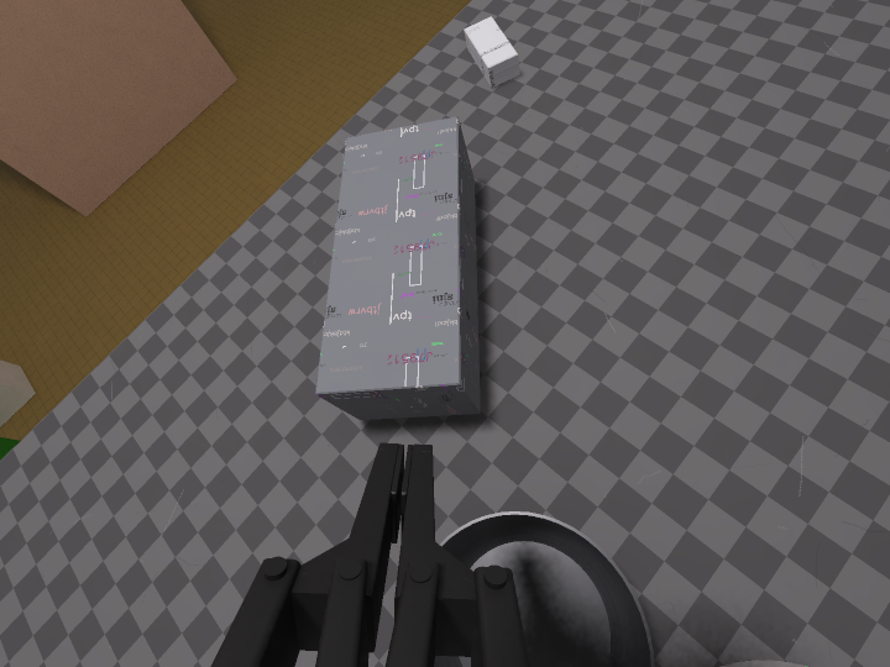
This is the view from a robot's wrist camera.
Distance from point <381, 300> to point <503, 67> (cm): 25.7 cm
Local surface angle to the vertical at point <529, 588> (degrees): 90 degrees
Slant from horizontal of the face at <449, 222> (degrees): 0 degrees
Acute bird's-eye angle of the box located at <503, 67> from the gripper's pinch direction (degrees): 69 degrees
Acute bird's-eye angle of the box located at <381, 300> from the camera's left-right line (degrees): 90 degrees
